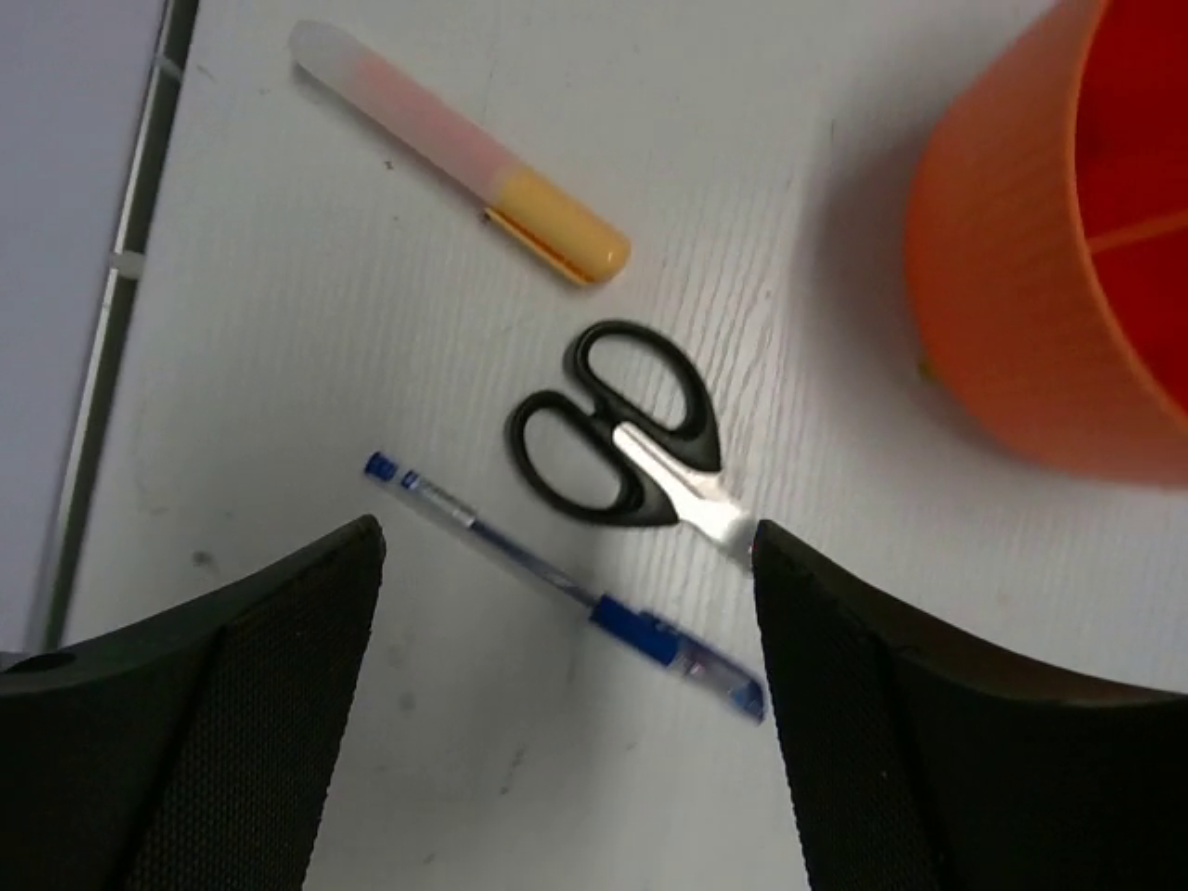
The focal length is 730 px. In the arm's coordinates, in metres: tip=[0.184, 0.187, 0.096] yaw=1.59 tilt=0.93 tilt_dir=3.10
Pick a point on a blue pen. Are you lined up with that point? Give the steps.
Blue pen: at (559, 585)
Going straight down, the gripper lands at: (551, 519)
Error right in the image ≈ 0.003 m
Error up in the image ≈ -0.021 m
Image right, in the arm's axes = (cos(yaw), sin(yaw)) = (cos(1.59), sin(1.59)) = (-0.019, 1.000)
Image up, in the arm's axes = (-sin(yaw), cos(yaw)) = (-1.000, -0.019)
Move = error right · image right + error up · image up = 0.003 · (-0.019, 1.000) + (-0.021) · (-1.000, -0.019) = (0.021, 0.003) m
Goal = tip + move = (0.184, 0.187) + (0.021, 0.003) = (0.205, 0.190) m
Distance to move = √(0.021² + 0.003²) = 0.021 m
Lined up (within 0.02 m)? 0.021 ≥ 0.02, so no
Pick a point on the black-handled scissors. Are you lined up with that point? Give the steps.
Black-handled scissors: at (622, 427)
Going straight down, the gripper lands at: (551, 519)
Error right in the image ≈ 0.022 m
Error up in the image ≈ 0.030 m
Image right, in the arm's axes = (cos(yaw), sin(yaw)) = (cos(1.59), sin(1.59)) = (-0.019, 1.000)
Image up, in the arm's axes = (-sin(yaw), cos(yaw)) = (-1.000, -0.019)
Move = error right · image right + error up · image up = 0.022 · (-0.019, 1.000) + 0.030 · (-1.000, -0.019) = (-0.030, 0.021) m
Goal = tip + move = (0.184, 0.187) + (-0.030, 0.021) = (0.154, 0.208) m
Distance to move = √((-0.030)² + 0.021²) = 0.037 m
Lined up (within 0.02 m)? 0.037 ≥ 0.02, so no
